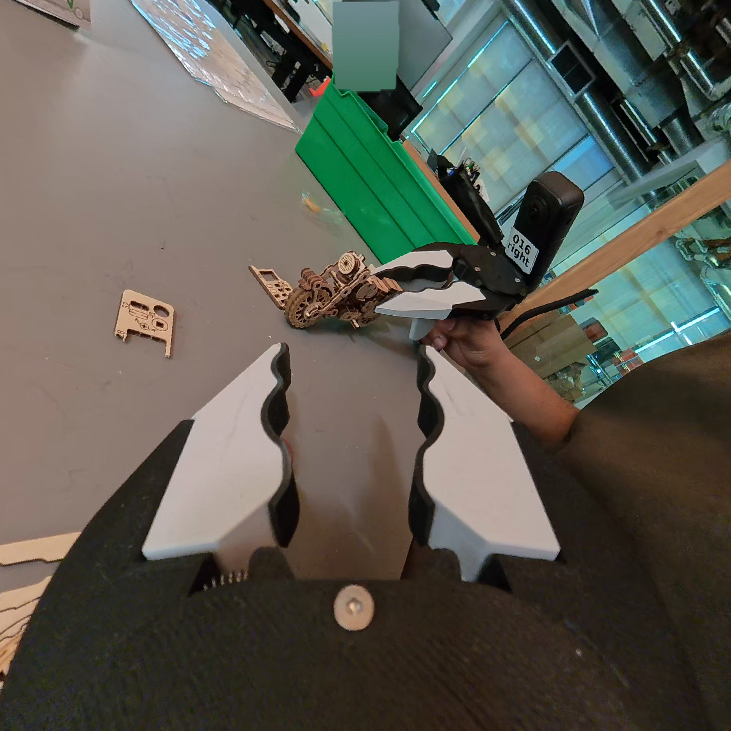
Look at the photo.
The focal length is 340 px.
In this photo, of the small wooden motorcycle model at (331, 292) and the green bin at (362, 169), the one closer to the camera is the small wooden motorcycle model.
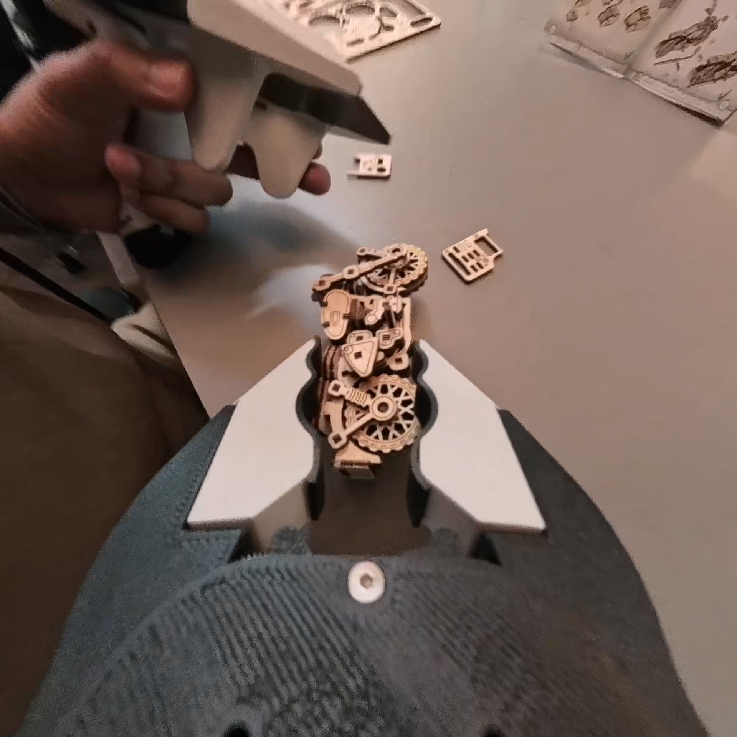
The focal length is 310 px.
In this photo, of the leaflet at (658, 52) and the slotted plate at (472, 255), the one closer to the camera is the slotted plate.
